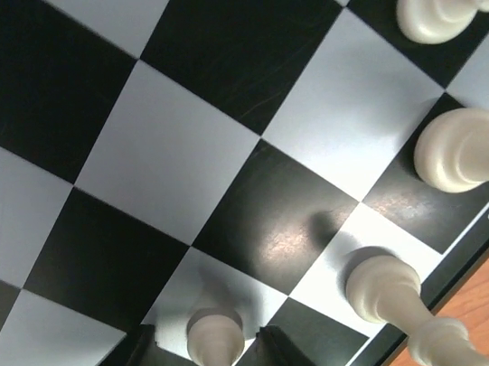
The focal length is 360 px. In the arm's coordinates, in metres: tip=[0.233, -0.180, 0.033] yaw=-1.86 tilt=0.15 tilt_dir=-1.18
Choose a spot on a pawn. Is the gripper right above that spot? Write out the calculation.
Pawn: pixel (455, 146)
Spot straight below the gripper: (207, 347)
Gap right in the image ≈ 0.055 m
Gap up in the image ≈ 0.054 m
Image right, in the arm's axes = (cos(yaw), sin(yaw)) = (cos(-1.86), sin(-1.86)) = (-0.285, -0.958)
Image up, in the arm's axes = (-sin(yaw), cos(yaw)) = (0.958, -0.285)
Move = gap right × image right + gap up × image up = 0.055 × (-0.285, -0.958) + 0.054 × (0.958, -0.285) = (0.036, -0.068) m
Goal = tip + move = (0.233, -0.180) + (0.036, -0.068) = (0.269, -0.248) m
Distance to move = √(0.036² + (-0.068)²) = 0.077 m
Lined up (within 0.02 m)? 0.077 ≥ 0.02, so no
